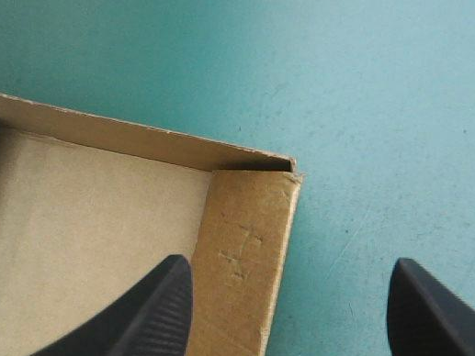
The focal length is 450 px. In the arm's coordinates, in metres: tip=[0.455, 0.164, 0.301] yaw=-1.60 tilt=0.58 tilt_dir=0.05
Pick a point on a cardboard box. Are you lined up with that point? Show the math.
Cardboard box: pixel (98, 195)
Where the gripper would land: (298, 277)
Offset right in the image: about -0.143 m
Offset up in the image: about 0.055 m
Image right, in the arm's axes = (cos(yaw), sin(yaw)) = (cos(-1.60), sin(-1.60)) = (-0.029, -1.000)
Image up, in the arm's axes = (-sin(yaw), cos(yaw)) = (1.000, -0.029)
Move = offset right * image right + offset up * image up = -0.143 * (-0.029, -1.000) + 0.055 * (1.000, -0.029) = (0.059, 0.141) m
New position = tip + move = (0.455, 0.164) + (0.059, 0.141) = (0.514, 0.305) m
Distance to move = sqrt(0.059^2 + 0.141^2) = 0.153 m
Lined up (within 0.02 m)? 0.153 >= 0.02, so no
